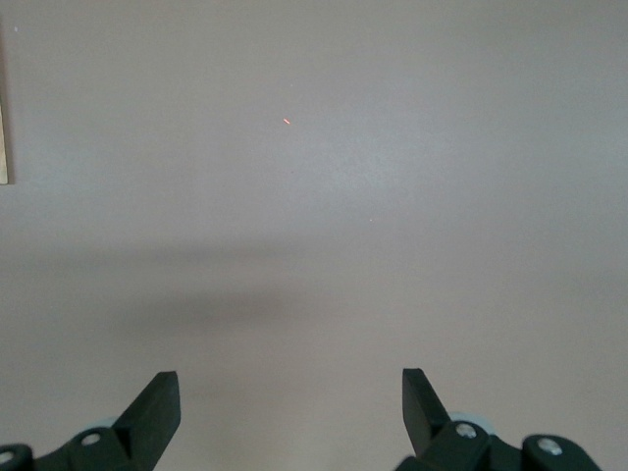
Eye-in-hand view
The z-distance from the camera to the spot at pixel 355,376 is 615mm.
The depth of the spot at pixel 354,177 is 579mm.
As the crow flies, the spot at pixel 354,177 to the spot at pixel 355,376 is 320mm.
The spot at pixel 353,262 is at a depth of 594mm.
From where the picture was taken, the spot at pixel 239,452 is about 621mm away.
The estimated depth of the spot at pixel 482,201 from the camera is 591mm.
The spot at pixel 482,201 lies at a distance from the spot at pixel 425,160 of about 112mm.
